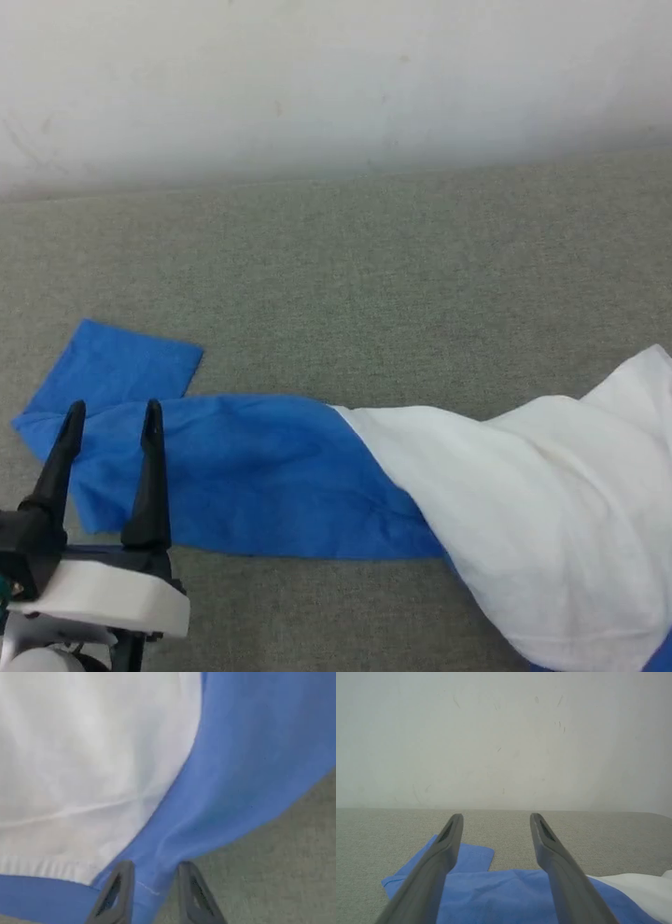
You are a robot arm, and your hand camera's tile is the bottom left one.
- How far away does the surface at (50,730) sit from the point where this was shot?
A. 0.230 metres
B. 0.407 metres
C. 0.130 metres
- C
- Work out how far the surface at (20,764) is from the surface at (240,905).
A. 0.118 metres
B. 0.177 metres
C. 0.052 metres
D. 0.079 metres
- A
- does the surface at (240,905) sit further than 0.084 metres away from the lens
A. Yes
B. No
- A
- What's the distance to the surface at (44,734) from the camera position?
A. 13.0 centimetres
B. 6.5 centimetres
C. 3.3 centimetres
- A
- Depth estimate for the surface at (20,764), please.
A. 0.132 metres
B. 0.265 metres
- A
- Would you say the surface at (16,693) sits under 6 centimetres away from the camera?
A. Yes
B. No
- B
